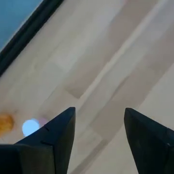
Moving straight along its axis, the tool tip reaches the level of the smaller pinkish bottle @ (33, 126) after 10.2 cm.
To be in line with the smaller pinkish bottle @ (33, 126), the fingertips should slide 8.9 cm to the left.
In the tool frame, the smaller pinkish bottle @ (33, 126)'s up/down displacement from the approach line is 7.7 cm down.
